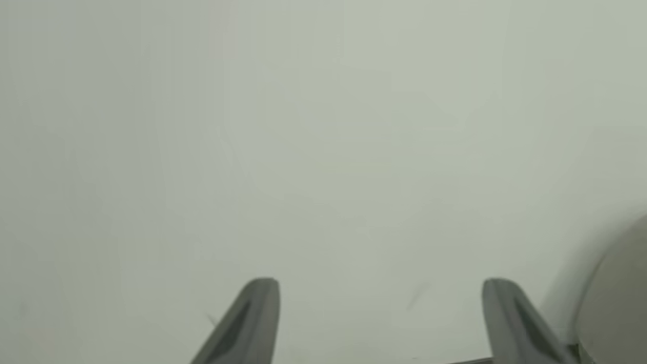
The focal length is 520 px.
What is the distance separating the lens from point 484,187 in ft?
2.124

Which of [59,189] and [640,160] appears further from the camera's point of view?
[640,160]

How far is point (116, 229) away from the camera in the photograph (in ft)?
1.884

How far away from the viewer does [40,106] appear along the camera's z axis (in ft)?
1.689

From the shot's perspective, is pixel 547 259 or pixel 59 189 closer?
pixel 59 189

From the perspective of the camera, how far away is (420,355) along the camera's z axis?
0.743m

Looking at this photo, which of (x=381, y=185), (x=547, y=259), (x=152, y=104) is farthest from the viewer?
(x=547, y=259)

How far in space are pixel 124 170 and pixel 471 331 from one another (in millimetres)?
521

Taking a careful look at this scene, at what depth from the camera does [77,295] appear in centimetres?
59.3

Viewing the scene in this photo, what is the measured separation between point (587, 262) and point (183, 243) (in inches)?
22.55

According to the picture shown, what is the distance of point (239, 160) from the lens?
0.573m

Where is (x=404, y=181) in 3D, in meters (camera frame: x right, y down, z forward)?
(0.099, 0.000, 0.622)

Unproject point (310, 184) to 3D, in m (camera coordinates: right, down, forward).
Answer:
(-0.013, 0.004, 0.600)

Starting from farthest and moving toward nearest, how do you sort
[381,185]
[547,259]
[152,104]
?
[547,259] → [381,185] → [152,104]

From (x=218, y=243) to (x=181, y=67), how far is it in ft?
0.647

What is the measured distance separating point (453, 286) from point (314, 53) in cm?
37.3

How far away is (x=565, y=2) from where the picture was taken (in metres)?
0.567

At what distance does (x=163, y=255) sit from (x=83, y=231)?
3.25 inches

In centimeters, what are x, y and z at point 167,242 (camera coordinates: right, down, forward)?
(-16.9, 6.8, 59.2)

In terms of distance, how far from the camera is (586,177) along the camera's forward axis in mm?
669

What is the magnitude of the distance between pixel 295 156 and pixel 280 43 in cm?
12.0

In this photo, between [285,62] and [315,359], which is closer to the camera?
[285,62]

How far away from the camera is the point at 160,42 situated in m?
0.514
